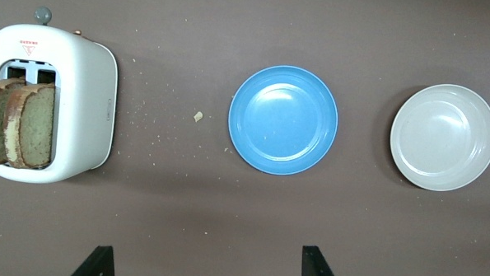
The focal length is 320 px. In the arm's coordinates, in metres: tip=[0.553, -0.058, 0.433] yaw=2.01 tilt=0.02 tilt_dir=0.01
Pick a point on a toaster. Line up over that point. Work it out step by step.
Toaster: at (42, 53)
Spot straight below the gripper: (226, 139)
Error right in the image ≈ -0.245 m
Error up in the image ≈ 0.144 m
Image right, in the arm's axes = (cos(yaw), sin(yaw)) = (cos(2.01), sin(2.01)) = (-0.425, 0.905)
Image up, in the arm's axes = (-sin(yaw), cos(yaw)) = (-0.905, -0.425)
Move = error right * image right + error up * image up = -0.245 * (-0.425, 0.905) + 0.144 * (-0.905, -0.425) = (-0.026, -0.283) m
Target = tip + move = (0.553, -0.058) + (-0.026, -0.283) = (0.527, -0.341) m
Distance to move = sqrt((-0.026)^2 + (-0.283)^2) = 0.284 m
Lined up to begin with (within 0.02 m)? 0.284 >= 0.02, so no
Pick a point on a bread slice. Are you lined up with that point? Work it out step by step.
Bread slice: at (27, 123)
Spot straight below the gripper: (226, 139)
Error right in the image ≈ -0.238 m
Error up in the image ≈ 0.052 m
Image right, in the arm's axes = (cos(yaw), sin(yaw)) = (cos(2.01), sin(2.01)) = (-0.425, 0.905)
Image up, in the arm's axes = (-sin(yaw), cos(yaw)) = (-0.905, -0.425)
Move = error right * image right + error up * image up = -0.238 * (-0.425, 0.905) + 0.052 * (-0.905, -0.425) = (0.054, -0.237) m
Target = tip + move = (0.553, -0.058) + (0.054, -0.237) = (0.607, -0.295) m
Distance to move = sqrt(0.054^2 + (-0.237)^2) = 0.243 m
Lined up (within 0.02 m)? 0.243 >= 0.02, so no
